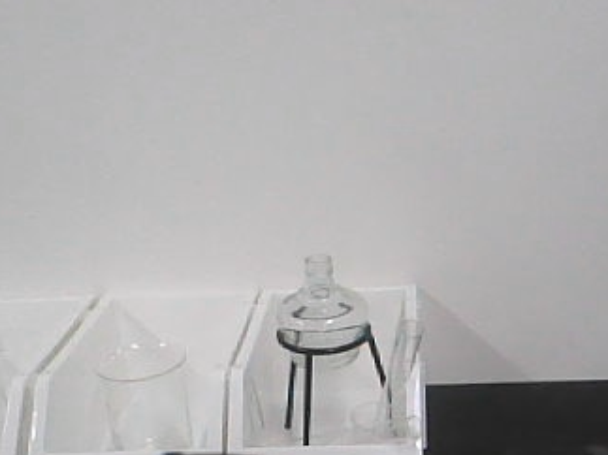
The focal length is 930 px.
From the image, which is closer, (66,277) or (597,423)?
(597,423)

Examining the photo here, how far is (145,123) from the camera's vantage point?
2.903 feet

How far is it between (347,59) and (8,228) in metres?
0.366

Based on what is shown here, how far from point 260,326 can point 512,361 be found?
0.268 metres

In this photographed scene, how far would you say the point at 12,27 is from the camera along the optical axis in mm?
870

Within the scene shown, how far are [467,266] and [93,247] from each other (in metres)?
0.365

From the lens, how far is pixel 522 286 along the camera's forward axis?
0.900m

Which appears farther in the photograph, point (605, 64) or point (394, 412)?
point (605, 64)

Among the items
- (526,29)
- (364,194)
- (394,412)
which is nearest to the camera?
(394,412)

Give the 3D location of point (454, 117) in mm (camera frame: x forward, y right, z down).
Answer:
(855, 138, -101)

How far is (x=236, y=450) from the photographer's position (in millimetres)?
727

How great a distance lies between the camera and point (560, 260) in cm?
88.7

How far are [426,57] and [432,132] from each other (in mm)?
69

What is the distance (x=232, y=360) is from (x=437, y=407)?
9.07 inches

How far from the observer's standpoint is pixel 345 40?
33.21 inches

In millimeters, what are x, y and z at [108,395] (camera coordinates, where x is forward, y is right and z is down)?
(789, -162, 141)

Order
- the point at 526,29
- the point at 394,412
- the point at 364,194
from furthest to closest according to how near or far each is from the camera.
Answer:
the point at 364,194, the point at 526,29, the point at 394,412

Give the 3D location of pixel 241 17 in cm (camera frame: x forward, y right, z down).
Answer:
(84.7, -5.4, -18.6)

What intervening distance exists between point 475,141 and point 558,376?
260 millimetres

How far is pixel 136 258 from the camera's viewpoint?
929 millimetres

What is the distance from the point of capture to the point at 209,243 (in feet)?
3.007

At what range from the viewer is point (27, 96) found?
888 millimetres

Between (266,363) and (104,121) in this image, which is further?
(104,121)
